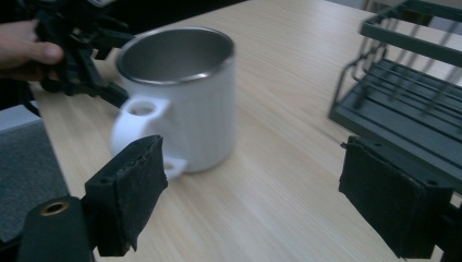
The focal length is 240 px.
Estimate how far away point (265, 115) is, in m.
0.271
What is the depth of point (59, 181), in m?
0.942
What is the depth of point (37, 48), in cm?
22.1
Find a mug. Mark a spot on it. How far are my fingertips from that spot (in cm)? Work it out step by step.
Where the fingertips would meet: at (249, 144), depth ≈ 11.2 cm
Mug: at (196, 58), depth ≈ 18.9 cm
Forward = object depth - fingertip depth = 18.9 - 11.2 = 7.7 cm
Right of the fingertips ≈ -3.6 cm
Down from the fingertips ≈ -6.4 cm
Straight-line distance = sqrt(forward^2 + right^2 + down^2) = sqrt(7.7^2 + (-3.6)^2 + (-6.4)^2) = 10.6 cm
